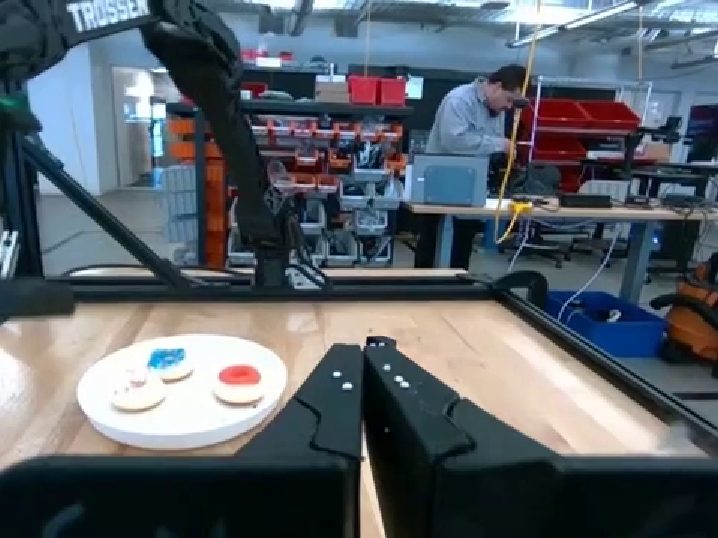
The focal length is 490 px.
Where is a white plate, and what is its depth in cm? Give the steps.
Location: (192, 421)
Endpoints: (77, 391), (282, 391)
Size in pixels = 282 - 77 = 205 px
Actual size: about 18.4 cm
Depth = focal length * actual size / size in pixels = 490 * 18.4 / 205 = 44.0 cm
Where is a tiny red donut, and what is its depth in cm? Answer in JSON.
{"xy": [239, 375], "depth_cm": 46.7}
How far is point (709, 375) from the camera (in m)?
2.26
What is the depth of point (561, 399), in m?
0.48
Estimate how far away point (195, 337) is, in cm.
55.2
